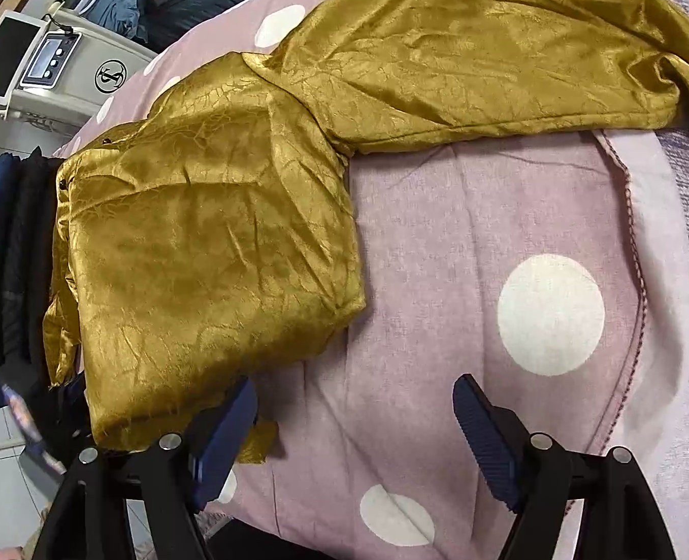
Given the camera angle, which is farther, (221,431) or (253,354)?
(253,354)

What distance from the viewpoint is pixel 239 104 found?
0.212 metres

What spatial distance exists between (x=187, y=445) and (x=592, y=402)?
226 millimetres

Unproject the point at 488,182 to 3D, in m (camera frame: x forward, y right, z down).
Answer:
(0.193, 0.100, -0.069)

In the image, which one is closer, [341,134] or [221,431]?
[221,431]

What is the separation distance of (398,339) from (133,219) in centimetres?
20.2

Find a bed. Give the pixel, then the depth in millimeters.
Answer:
(481, 291), 193 millimeters

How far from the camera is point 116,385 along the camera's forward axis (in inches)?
5.14

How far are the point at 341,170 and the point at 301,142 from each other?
0.037 metres

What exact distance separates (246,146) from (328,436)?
0.767 ft

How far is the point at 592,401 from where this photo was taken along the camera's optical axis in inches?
5.78

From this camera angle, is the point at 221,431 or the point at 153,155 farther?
the point at 153,155

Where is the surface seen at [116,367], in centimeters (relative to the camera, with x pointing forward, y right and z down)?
(13.4, -12.7, 4.6)

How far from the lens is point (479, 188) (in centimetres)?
19.6

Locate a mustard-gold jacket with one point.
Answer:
[211,250]

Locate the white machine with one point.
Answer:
[64, 72]

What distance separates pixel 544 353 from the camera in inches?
6.65

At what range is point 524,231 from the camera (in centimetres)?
18.1

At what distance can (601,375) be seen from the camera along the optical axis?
147 mm

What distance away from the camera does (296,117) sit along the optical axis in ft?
0.665
